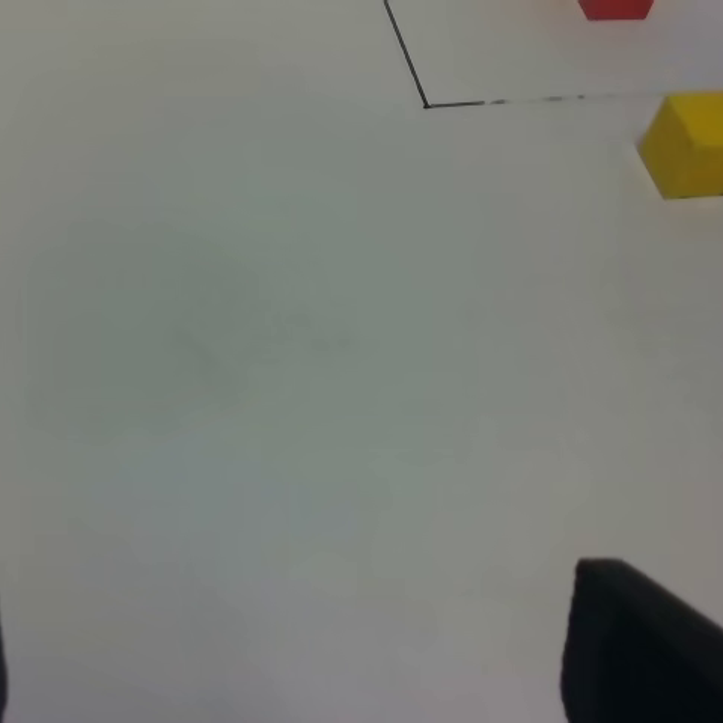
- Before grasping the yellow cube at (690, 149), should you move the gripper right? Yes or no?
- yes
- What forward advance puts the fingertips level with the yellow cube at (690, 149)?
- Still 36.9 cm.
